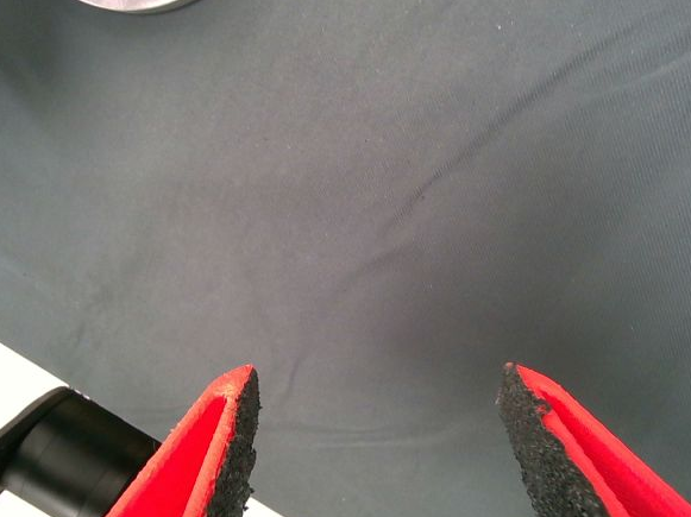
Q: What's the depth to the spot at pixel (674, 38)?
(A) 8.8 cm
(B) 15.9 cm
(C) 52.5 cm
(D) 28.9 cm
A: (B)
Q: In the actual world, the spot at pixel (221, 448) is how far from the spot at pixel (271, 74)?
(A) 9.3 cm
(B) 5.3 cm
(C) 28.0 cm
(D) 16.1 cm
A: (D)
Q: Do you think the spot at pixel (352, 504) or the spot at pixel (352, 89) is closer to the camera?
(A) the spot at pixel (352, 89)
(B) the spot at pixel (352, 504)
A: (A)
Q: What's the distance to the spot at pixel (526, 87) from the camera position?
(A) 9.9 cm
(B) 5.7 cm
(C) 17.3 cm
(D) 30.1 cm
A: (C)
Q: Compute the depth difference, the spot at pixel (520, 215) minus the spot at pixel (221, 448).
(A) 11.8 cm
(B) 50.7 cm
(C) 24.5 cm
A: (A)
